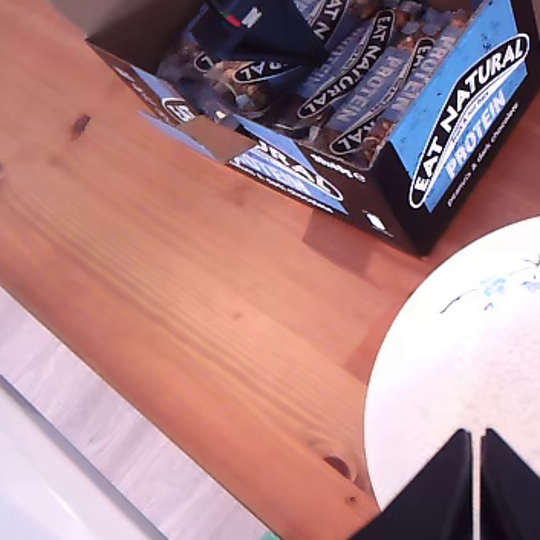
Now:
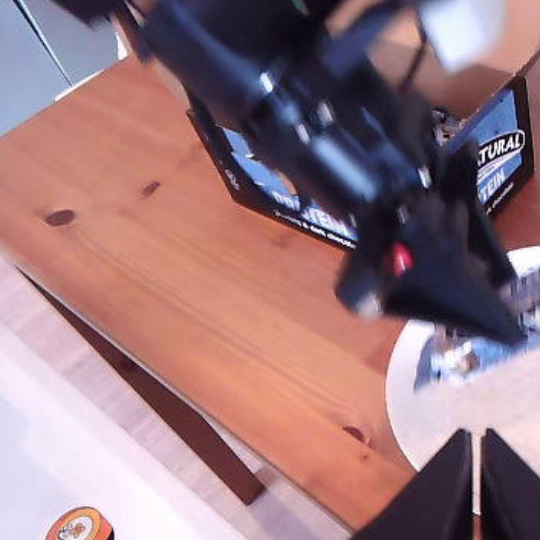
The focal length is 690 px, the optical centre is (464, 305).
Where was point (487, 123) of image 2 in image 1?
[474, 37]
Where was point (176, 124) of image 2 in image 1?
hidden
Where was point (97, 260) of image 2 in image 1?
[28, 229]
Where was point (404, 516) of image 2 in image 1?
on the gripper
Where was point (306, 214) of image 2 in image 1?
[257, 167]
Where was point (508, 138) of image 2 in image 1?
[506, 49]
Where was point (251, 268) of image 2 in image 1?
[203, 236]
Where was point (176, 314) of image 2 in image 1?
[122, 302]
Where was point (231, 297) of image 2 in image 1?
[183, 277]
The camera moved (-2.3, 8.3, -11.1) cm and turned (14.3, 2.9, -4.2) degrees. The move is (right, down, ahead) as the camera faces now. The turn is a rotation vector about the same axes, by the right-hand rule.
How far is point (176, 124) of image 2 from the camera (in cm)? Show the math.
Match in image 1: hidden, so can't triangulate
Estimated depth ≈ 71.6 cm
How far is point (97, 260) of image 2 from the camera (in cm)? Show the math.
Match in image 1: (28, 229)
Lens distortion: small
Corrected for the turn = (28, 229) rotated by (-14.3, -2.9, 4.2) degrees = (-21, 368)
Disparity in x = -21 - 97 = -118 px
Pixels from centre = -21 - 464 = -485 px
Depth = (focal length * move right - pixels from centre * move ahead) / disparity = (690 * (-2.3) - (-485) * (-11.1)) / (-118) = (-1587 - 5383.5) / (-118) = -6970.5 / (-118) = 59.1 cm
